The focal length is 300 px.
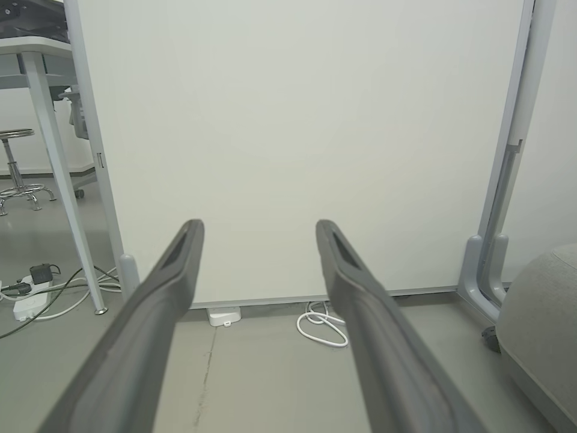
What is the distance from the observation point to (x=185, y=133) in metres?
0.66

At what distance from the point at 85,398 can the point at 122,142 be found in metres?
0.72

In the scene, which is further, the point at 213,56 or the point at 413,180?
the point at 413,180

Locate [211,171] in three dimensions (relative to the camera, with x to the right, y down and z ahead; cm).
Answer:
(-18.4, -11.0, 69.8)

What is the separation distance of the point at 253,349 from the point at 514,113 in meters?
0.89

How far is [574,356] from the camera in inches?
19.02

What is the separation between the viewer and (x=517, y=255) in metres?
0.90

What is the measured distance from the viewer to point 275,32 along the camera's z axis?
0.60m

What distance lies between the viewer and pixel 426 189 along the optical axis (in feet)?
2.57

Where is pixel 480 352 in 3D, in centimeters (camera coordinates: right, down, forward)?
(49.2, 34.8, 78.1)

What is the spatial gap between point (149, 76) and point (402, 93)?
0.57 metres

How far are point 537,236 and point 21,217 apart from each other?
8.419 feet

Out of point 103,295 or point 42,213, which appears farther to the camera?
point 42,213

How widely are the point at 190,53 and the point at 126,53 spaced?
0.446 ft

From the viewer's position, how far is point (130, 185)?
0.69 metres

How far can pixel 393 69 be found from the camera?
662 millimetres

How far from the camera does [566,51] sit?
0.69 m

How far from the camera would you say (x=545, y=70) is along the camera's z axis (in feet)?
2.29

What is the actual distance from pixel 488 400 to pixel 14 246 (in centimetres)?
195.6

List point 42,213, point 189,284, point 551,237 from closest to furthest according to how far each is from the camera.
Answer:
1. point 189,284
2. point 551,237
3. point 42,213

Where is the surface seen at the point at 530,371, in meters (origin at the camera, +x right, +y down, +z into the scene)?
(0.455, 0.292, 0.570)

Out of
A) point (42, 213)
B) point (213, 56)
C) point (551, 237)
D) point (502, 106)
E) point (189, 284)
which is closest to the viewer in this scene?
point (189, 284)

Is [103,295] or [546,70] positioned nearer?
[546,70]
